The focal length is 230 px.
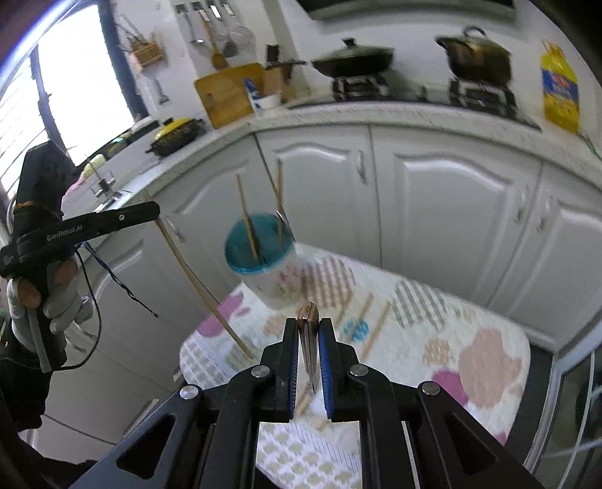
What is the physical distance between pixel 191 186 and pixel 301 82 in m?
0.862

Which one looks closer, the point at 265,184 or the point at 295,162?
the point at 295,162

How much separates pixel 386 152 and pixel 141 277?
79.9 cm

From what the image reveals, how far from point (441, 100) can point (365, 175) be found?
1.068 feet

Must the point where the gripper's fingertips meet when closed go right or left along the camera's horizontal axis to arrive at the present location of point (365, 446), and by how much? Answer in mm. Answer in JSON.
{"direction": "right", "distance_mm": 17}

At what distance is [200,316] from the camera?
832 millimetres

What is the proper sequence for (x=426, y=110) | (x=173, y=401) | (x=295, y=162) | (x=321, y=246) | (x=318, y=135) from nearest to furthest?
(x=173, y=401) < (x=426, y=110) < (x=318, y=135) < (x=295, y=162) < (x=321, y=246)

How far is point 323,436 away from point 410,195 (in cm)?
59.7

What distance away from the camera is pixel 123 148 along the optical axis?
78.0 centimetres

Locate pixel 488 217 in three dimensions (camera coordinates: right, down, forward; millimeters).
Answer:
(471, -127, 441)

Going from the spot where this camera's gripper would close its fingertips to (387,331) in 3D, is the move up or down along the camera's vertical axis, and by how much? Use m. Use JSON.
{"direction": "down", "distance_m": 0.067}

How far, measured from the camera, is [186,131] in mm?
789

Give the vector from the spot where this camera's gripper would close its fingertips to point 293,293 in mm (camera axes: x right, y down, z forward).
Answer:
(-19, 12, 300)

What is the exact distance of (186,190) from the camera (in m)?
0.638

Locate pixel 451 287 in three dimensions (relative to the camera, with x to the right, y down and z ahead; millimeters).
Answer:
(518, 73, 691)

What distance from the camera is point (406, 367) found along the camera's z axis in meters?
0.297

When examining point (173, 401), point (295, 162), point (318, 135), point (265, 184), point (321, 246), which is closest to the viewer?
point (173, 401)

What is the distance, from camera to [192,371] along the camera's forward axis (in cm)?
37.8

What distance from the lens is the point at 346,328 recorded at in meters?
0.371

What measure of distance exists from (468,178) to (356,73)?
0.515 m

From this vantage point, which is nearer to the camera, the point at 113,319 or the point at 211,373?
the point at 211,373

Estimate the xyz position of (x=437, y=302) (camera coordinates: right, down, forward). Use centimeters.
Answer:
(23.0, 6.2, 35.0)

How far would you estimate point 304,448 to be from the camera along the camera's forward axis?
0.250 metres

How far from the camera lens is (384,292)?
0.398m

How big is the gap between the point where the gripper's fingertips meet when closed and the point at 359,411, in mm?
66

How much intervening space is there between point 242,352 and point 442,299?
1.203 feet

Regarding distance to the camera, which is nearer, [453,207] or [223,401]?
[223,401]
